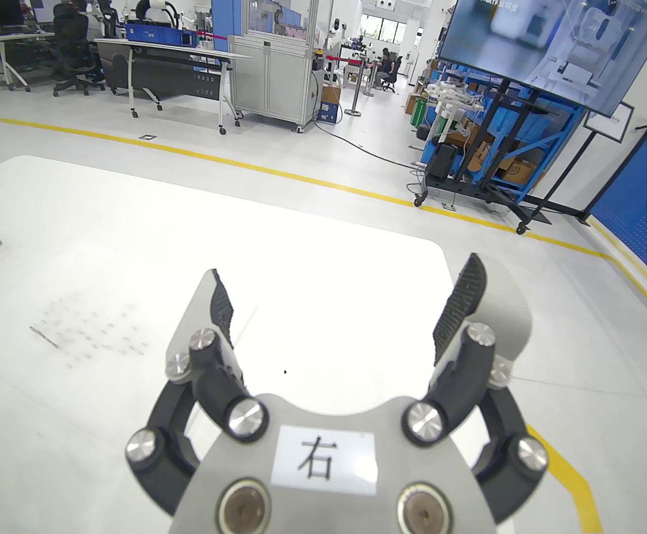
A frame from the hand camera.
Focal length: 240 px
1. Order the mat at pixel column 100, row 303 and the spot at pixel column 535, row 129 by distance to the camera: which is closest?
The nearer to the camera, of the mat at pixel column 100, row 303 and the spot at pixel column 535, row 129, is the mat at pixel column 100, row 303.
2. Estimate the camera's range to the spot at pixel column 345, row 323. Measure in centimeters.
The depth of the spot at pixel column 345, row 323 is 33.9 cm.
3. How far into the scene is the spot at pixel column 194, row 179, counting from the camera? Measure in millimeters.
The depth of the spot at pixel column 194, row 179 is 1876 mm.
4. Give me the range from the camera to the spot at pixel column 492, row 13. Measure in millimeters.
In camera coordinates, the spot at pixel column 492, row 13 has a depth of 1333 mm.
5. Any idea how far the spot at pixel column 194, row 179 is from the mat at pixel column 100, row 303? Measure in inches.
The actual distance between the spot at pixel column 194, row 179 and the mat at pixel column 100, row 303 is close to 73.1 in.
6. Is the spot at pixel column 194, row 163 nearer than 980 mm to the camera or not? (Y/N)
N.
